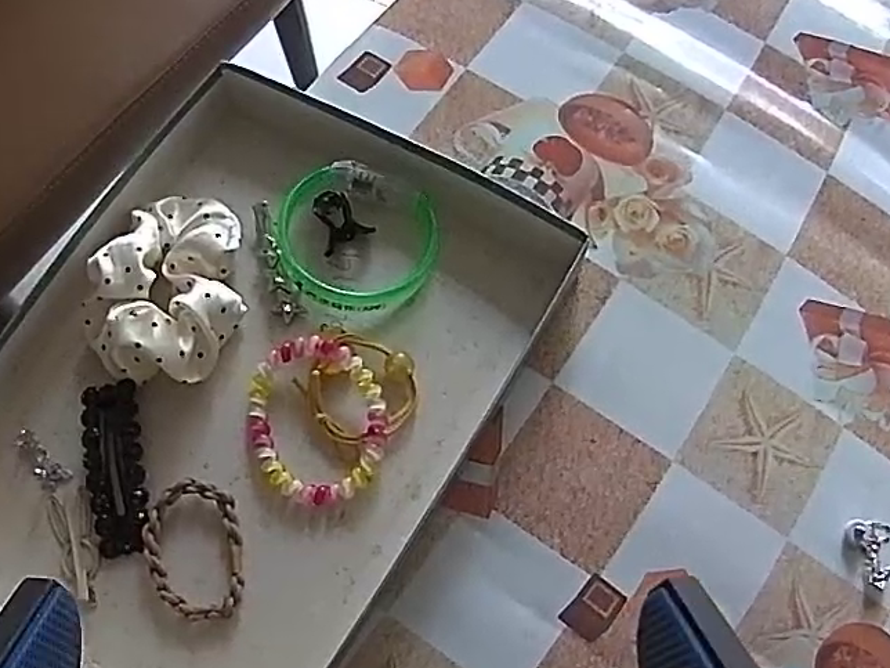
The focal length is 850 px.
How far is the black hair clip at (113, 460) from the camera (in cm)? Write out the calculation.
Actual size ~ 8.1 cm
Edges: (104, 384), (125, 557)
Size in the image = sqrt((125 - 104)**2 + (557 - 384)**2) = 174 px
Depth = focal length * actual size / size in the image = 850 * 8.1 / 174 = 39.6 cm
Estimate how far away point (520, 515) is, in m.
0.37
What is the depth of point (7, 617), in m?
0.11
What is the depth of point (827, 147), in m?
0.41
